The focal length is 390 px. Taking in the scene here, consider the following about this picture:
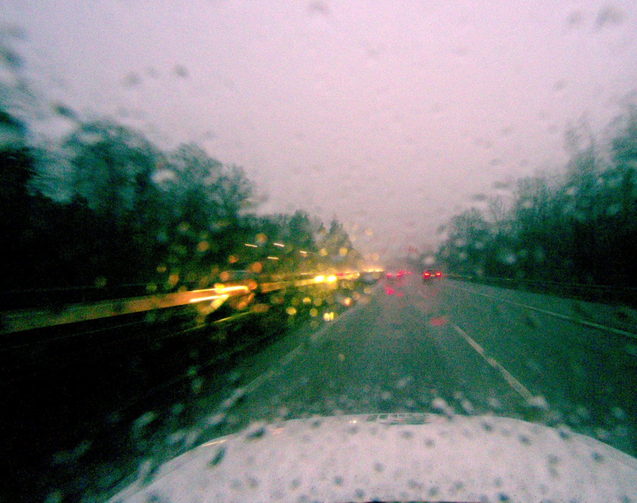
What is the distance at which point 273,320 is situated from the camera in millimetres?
10377

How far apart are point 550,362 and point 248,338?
5736 millimetres

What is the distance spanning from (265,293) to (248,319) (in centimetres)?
139

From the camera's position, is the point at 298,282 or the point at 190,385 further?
the point at 298,282

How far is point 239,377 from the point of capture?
5.88 metres

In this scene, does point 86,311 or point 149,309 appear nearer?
point 86,311

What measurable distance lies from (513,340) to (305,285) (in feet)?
36.9

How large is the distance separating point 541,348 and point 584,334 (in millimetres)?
2215

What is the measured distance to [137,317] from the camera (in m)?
6.98

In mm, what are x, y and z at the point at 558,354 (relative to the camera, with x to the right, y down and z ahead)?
(4245, 1812, 6137)

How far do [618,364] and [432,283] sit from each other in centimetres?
3588

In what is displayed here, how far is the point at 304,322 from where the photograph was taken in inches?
465

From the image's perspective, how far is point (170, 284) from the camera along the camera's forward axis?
23.8 ft

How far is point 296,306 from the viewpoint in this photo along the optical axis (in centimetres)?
1385

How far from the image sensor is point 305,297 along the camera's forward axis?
17870mm

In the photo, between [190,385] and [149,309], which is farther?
[149,309]

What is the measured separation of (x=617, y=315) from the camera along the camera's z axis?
582 inches

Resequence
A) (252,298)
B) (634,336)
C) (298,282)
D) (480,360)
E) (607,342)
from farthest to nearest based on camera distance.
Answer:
(298,282)
(252,298)
(634,336)
(607,342)
(480,360)

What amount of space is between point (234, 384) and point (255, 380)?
290mm

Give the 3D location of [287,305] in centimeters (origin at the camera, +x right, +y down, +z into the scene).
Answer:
(-110, 203, 1502)

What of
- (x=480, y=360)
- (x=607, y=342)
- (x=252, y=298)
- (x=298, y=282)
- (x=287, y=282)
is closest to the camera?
(x=480, y=360)

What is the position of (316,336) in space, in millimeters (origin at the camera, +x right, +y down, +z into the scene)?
(-20, 1955, 9087)

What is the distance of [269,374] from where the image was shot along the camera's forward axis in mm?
5903
